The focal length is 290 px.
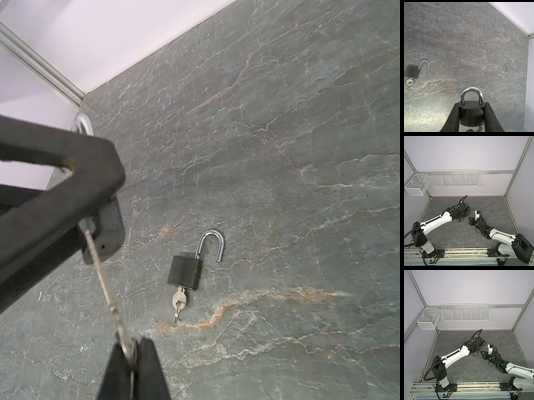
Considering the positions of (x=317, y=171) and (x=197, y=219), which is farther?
(x=197, y=219)

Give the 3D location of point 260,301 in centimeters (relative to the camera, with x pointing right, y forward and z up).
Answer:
(4.5, 26.1, -7.7)

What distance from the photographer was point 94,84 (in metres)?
0.731

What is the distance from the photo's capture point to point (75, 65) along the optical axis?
0.688 meters

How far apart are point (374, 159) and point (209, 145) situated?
0.167 meters

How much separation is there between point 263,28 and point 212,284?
31.7 cm

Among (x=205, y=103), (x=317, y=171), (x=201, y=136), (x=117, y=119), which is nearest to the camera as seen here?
(x=317, y=171)

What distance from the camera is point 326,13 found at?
35.6 centimetres

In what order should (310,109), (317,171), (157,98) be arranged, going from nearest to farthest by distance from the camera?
(317,171), (310,109), (157,98)

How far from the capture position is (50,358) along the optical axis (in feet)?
1.226

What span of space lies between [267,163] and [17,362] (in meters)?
0.452

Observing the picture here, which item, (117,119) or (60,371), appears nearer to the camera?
(60,371)

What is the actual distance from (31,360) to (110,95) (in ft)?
1.633

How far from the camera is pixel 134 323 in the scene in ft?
1.051

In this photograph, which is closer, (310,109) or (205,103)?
(310,109)

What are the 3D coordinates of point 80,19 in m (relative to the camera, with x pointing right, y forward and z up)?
(-0.252, 0.574, 0.362)

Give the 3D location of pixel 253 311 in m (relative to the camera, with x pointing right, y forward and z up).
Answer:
(0.039, 0.260, -0.085)

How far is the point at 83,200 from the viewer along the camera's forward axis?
0.076m

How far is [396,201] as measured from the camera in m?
0.241

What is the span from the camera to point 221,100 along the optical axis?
15.51 inches

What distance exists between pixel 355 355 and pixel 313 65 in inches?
9.95

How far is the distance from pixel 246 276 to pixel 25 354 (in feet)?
1.217

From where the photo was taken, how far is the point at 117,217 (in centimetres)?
8.8
